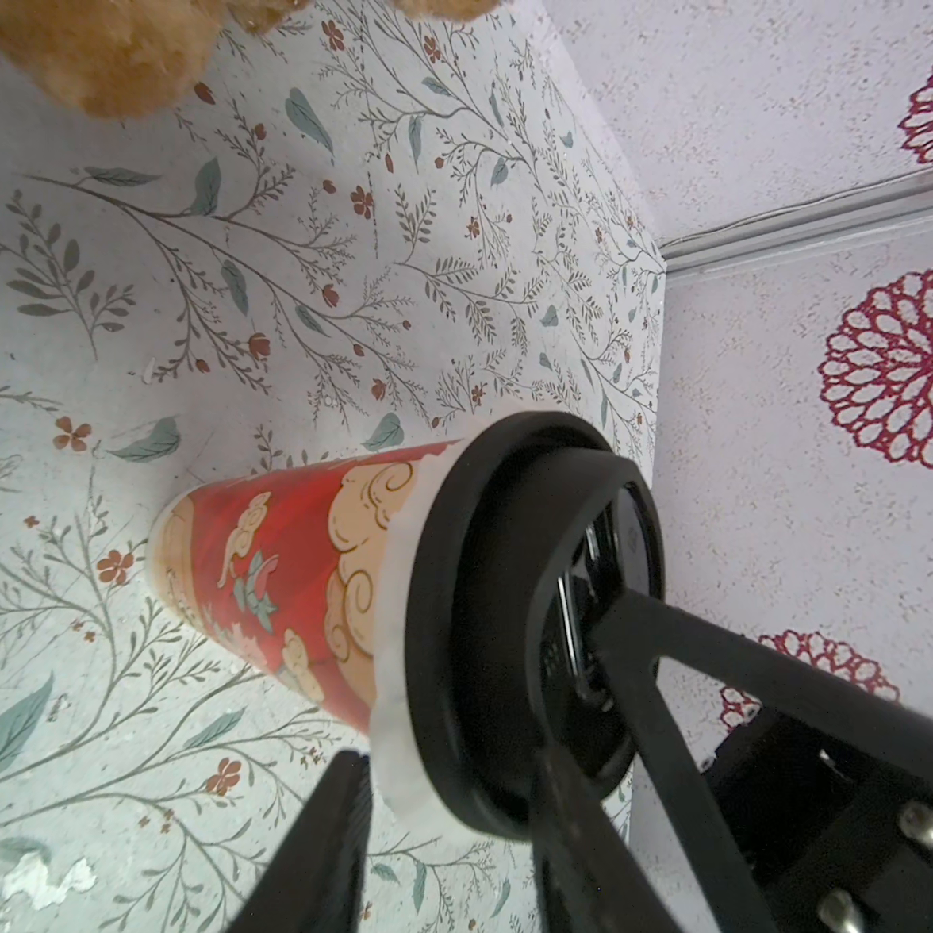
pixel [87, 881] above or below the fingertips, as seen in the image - below
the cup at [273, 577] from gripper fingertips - 77 millimeters
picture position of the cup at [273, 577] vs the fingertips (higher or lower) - higher
